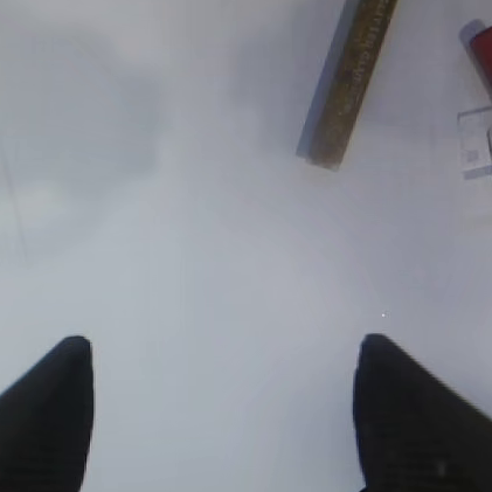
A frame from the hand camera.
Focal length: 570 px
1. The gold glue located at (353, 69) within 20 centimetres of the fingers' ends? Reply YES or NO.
YES
